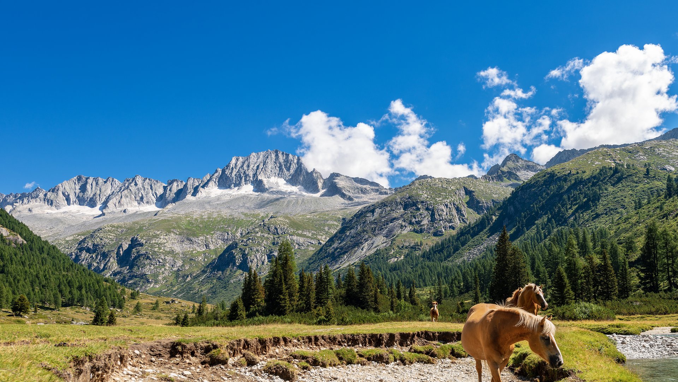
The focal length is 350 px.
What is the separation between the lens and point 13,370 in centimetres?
1029

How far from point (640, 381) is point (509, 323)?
1549 cm

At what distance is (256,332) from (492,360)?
25.7 m

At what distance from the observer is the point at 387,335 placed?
1495 inches

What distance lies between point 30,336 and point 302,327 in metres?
31.7

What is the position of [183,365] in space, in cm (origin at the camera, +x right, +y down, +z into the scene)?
(-950, 1066, 2159)

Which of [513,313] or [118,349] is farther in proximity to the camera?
[118,349]

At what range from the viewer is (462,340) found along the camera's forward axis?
49.1 feet

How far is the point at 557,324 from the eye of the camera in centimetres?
5559

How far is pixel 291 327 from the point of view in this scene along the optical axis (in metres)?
45.7

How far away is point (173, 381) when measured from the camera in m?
18.5

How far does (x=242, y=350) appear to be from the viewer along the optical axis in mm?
26250

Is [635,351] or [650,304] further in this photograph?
[650,304]

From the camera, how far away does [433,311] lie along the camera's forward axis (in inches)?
1937

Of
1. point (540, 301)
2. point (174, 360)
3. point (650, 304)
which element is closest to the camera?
point (540, 301)

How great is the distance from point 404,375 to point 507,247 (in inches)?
2405

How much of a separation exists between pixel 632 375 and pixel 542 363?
482 cm

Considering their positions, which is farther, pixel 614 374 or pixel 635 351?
pixel 635 351

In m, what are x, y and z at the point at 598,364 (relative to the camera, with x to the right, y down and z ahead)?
(16.81, 11.20, 22.88)

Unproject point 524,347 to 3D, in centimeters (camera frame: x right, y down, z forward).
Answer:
(1561, 1315, 2962)

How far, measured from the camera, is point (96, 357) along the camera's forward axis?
15906 millimetres

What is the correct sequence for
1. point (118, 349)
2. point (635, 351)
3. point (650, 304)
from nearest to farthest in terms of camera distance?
point (118, 349) → point (635, 351) → point (650, 304)

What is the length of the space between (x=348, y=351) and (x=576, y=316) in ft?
194
